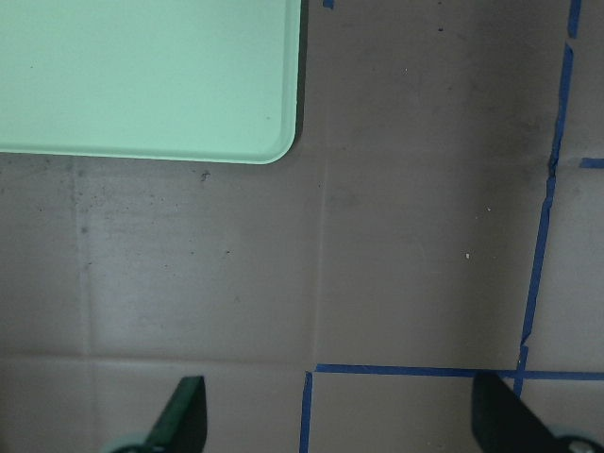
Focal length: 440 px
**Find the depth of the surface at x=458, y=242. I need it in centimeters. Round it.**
approx. 46 cm

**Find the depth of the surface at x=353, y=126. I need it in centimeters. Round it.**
approx. 43 cm

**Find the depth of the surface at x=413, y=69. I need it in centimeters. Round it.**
approx. 42 cm

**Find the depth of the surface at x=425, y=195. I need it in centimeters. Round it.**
approx. 45 cm

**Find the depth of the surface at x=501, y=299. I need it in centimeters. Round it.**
approx. 47 cm

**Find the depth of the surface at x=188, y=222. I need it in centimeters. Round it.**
approx. 45 cm

